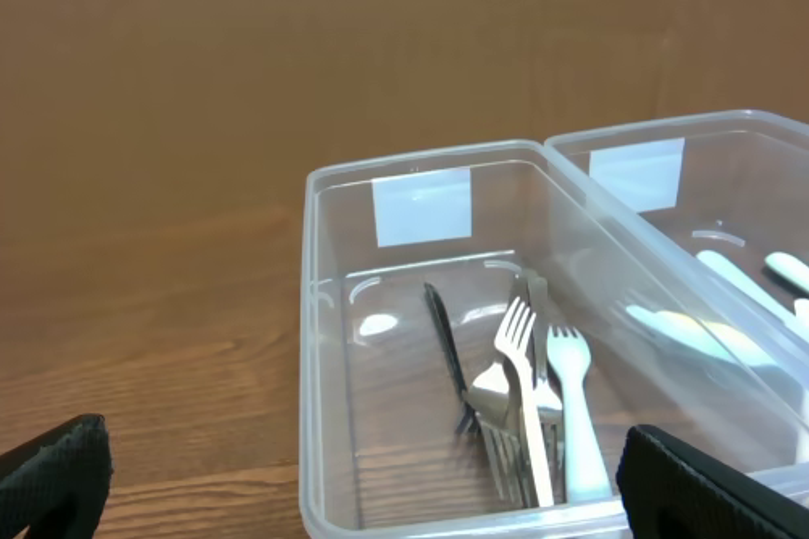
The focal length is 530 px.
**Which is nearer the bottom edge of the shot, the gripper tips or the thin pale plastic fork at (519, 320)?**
the gripper tips

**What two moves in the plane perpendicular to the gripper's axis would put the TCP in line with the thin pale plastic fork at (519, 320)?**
right: 0.104 m and down: 0.126 m

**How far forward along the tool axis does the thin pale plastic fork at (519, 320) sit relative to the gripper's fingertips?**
approx. 0.235 m

